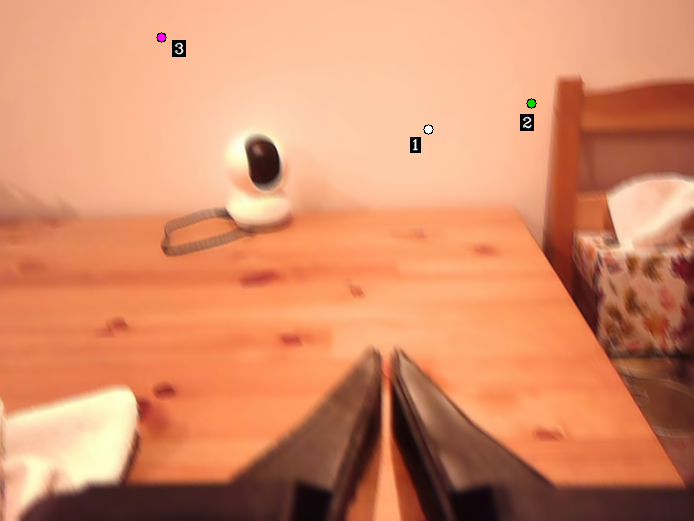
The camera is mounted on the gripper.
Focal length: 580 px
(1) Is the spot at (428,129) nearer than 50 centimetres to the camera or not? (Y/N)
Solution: N
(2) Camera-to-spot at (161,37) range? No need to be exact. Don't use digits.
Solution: seventy-four centimetres
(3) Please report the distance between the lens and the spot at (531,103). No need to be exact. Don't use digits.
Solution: seventy-four centimetres
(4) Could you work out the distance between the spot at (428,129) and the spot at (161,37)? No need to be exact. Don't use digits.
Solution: thirty-six centimetres
